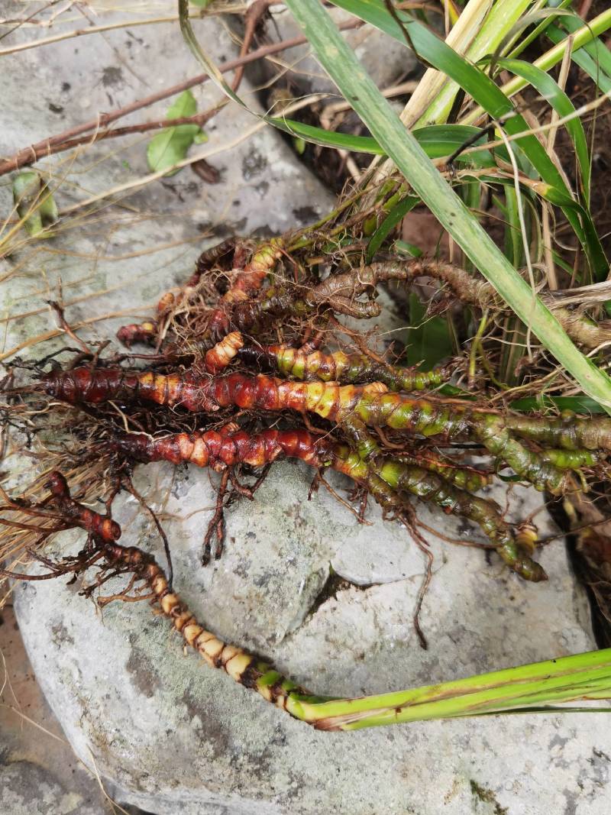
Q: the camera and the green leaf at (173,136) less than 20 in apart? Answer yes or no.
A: yes
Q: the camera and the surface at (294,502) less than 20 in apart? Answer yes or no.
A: yes
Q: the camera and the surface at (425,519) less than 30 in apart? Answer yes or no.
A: yes
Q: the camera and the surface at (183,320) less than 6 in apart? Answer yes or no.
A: no
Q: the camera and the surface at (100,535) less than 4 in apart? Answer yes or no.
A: no
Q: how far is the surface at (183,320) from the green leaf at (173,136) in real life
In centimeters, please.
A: 10.6 cm
